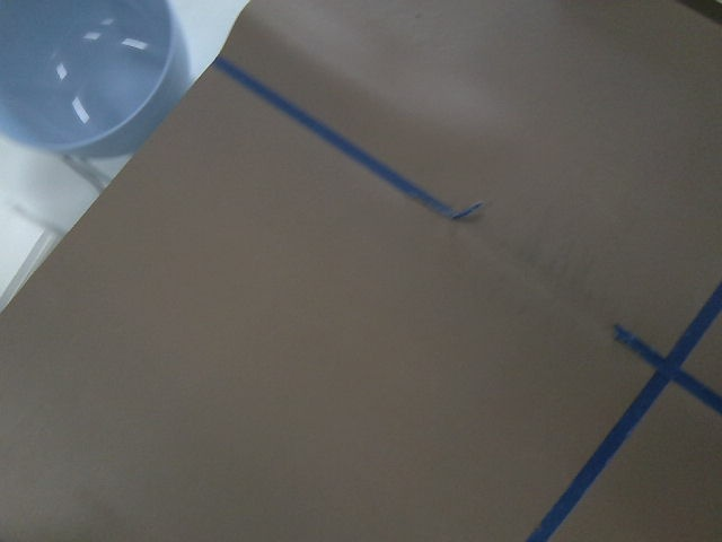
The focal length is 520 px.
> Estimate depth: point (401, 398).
Roughly 0.342 m.
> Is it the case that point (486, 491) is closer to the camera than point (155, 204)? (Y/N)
Y
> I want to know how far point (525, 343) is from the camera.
That's 0.338 m.
